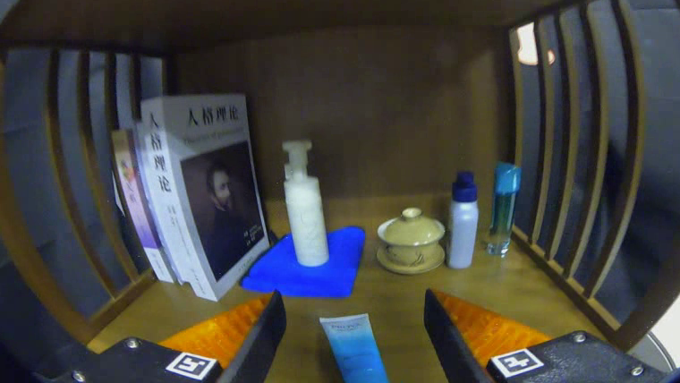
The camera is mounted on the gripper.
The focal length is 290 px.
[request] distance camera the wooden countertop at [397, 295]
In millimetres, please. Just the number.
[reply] 312
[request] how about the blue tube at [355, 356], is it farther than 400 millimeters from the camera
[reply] nope
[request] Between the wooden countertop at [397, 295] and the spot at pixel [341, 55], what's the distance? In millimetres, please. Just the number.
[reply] 365
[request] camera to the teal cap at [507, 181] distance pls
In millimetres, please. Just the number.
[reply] 320
